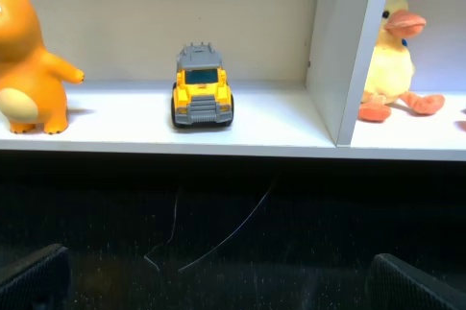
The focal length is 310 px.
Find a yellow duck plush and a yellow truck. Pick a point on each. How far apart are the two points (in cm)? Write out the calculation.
Yellow duck plush: pixel (392, 62), depth: about 32.3 cm
Yellow truck: pixel (202, 86), depth: about 30.1 cm
Difference in the image plane: about 20.2 cm
Depth difference = 32.3 - 30.1 = 2.2 cm
Distance = sqrt(difference in the image plane^2 + depth difference^2) = sqrt(20.2^2 + 2.2^2) = 20.3 cm
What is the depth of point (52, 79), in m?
0.306
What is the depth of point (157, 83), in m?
0.461
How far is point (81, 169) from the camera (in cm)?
43.8
